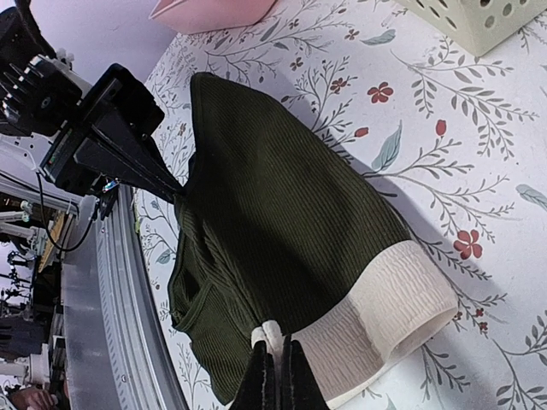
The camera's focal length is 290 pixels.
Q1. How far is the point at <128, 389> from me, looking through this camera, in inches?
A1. 10.8 inches

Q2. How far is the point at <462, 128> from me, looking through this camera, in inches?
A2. 4.9 inches

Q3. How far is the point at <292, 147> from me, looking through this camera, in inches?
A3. 7.1 inches

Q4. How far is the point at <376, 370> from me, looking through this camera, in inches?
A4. 4.4 inches

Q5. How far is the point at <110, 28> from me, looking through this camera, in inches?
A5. 20.5 inches

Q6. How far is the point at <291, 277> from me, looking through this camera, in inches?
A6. 5.9 inches

